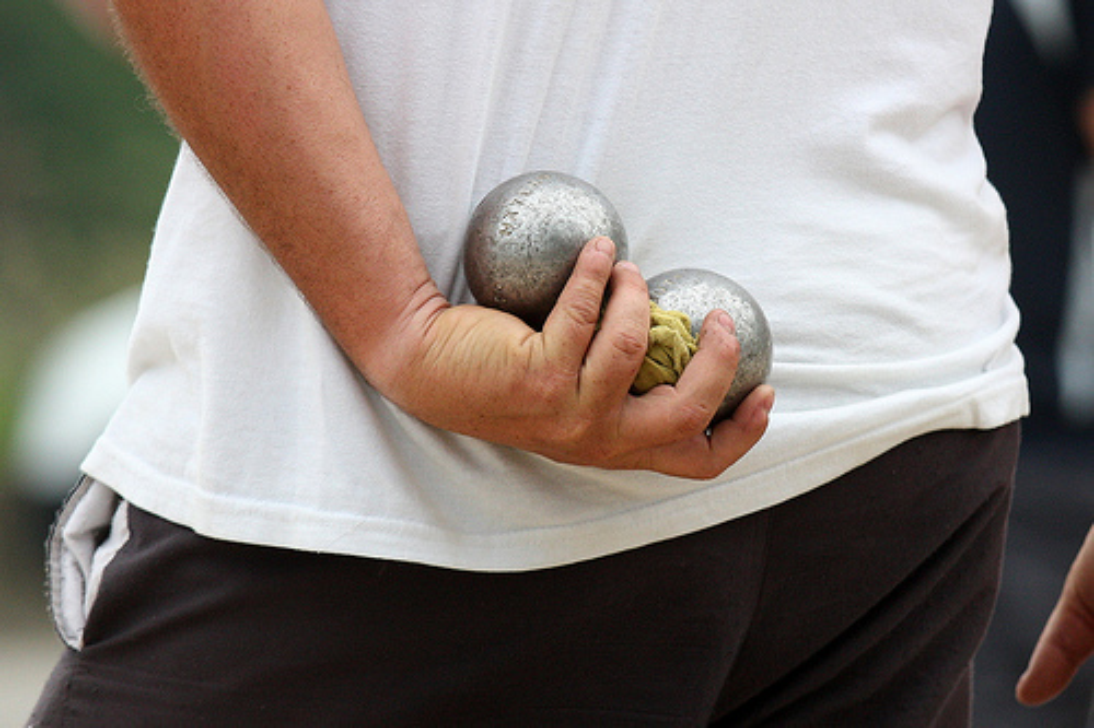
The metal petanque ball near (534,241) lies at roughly 90.3 centimeters from the camera.
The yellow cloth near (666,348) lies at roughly 88.7 centimeters from the camera.
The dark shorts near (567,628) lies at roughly 98.8 centimeters from the camera.
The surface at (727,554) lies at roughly 100.5 centimeters from the camera.
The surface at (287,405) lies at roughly 95.4 centimeters from the camera.
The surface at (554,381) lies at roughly 86.3 centimeters from the camera.
